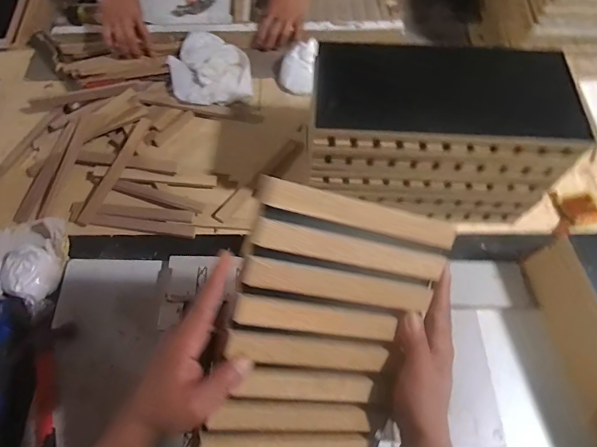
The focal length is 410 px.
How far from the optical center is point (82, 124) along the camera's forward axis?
0.747 metres

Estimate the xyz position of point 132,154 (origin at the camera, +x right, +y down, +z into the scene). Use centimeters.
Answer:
(-31.6, -13.2, 74.8)

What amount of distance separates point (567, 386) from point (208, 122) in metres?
0.735

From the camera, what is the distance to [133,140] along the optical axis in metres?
0.747

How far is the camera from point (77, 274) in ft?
2.062

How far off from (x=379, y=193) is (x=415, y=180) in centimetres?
5.6

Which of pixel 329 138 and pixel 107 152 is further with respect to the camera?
pixel 107 152

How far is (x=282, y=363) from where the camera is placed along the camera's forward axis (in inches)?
13.09

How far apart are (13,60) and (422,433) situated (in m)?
1.078

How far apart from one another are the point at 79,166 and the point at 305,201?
602 millimetres

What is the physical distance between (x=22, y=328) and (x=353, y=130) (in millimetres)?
570

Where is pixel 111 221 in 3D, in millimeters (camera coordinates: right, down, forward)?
(-336, -4, 698)

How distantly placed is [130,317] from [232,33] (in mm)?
660

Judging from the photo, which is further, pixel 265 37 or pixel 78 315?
pixel 265 37

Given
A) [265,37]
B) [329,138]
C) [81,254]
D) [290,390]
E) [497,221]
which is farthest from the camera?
[265,37]

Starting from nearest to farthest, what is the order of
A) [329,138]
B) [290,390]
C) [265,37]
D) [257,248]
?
1. [257,248]
2. [290,390]
3. [329,138]
4. [265,37]

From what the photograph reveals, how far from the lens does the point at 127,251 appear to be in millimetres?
679

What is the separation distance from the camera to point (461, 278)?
2.170 feet

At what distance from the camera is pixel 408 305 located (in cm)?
38.1

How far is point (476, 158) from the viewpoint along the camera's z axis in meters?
0.620

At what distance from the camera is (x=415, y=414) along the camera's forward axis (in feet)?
1.198

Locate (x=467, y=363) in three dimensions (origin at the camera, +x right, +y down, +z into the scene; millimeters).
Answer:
(234, 198, 612)

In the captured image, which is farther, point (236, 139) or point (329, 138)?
point (236, 139)
